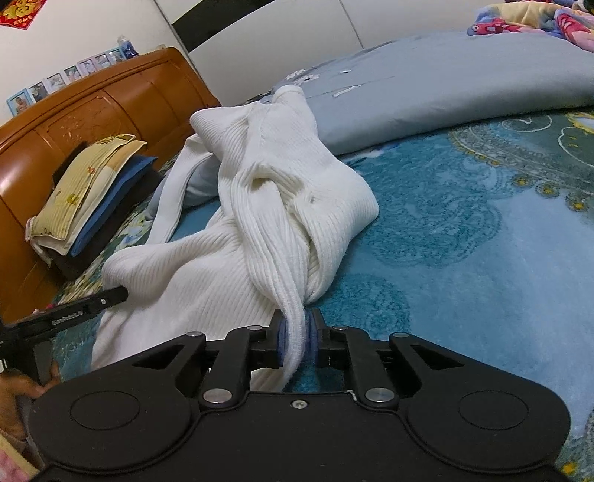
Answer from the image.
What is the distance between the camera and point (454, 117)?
Roughly 26.0 centimetres.

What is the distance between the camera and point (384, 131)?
Roughly 30.1 centimetres.

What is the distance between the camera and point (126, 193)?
Roughly 70.9 centimetres.

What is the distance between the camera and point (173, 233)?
Roughly 42.9 centimetres.

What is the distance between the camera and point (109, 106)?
Roughly 87.1 centimetres.

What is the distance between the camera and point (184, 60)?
Roughly 132.2 centimetres.

